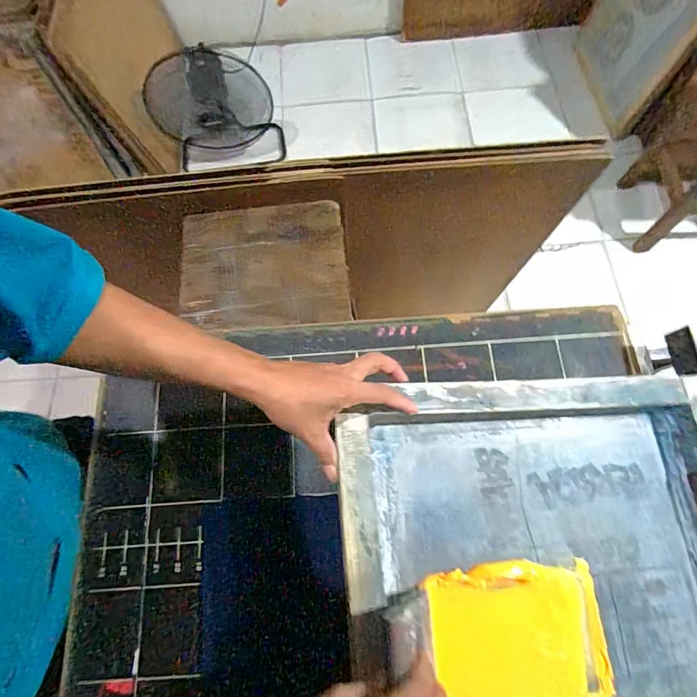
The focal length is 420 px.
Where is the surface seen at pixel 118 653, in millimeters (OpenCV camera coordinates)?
(-287, 382, 521)

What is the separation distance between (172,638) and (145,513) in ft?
0.519

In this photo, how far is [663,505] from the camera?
0.515 metres

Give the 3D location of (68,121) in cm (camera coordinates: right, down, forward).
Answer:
(-89.3, -72.3, 132.7)

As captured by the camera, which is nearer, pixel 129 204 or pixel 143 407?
pixel 143 407

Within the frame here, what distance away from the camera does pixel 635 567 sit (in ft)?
1.581

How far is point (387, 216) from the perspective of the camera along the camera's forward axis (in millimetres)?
825

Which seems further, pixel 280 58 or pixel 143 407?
pixel 280 58

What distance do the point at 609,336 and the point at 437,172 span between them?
38.8 centimetres

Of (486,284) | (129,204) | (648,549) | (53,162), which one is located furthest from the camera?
(53,162)

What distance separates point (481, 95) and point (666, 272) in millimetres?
1096

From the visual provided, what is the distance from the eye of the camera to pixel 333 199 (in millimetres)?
756

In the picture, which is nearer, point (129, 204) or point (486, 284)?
point (129, 204)

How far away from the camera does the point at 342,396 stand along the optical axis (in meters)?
0.423

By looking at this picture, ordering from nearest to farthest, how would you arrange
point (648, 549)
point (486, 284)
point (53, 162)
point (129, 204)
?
point (648, 549)
point (129, 204)
point (486, 284)
point (53, 162)

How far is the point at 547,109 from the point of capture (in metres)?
1.819

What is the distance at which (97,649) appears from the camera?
0.521 metres

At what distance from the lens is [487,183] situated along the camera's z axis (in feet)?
2.507

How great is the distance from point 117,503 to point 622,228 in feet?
6.104

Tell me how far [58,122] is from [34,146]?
5.09 inches

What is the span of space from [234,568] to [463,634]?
295 millimetres

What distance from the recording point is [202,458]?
59.3 centimetres

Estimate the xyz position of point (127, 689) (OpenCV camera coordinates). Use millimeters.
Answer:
(-272, 419, 511)
